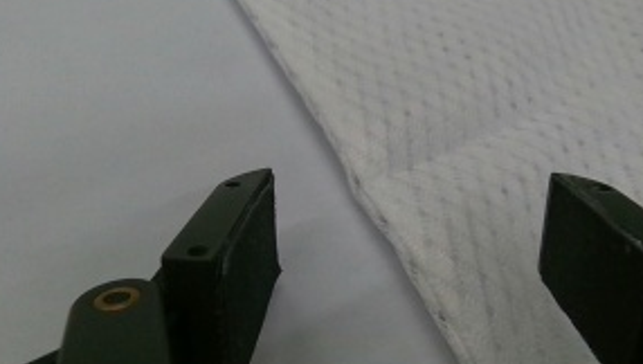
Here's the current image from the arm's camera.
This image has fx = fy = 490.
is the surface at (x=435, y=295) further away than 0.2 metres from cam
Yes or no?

No.

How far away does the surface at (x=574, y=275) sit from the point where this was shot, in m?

Around 0.082 metres.

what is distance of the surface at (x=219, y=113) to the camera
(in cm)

Around 13.2 centimetres.

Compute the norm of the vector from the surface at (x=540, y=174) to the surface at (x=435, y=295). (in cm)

Around 4.7 centimetres.

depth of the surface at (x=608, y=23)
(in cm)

Around 15.8 centimetres.

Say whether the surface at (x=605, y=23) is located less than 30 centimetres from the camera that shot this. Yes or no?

Yes.

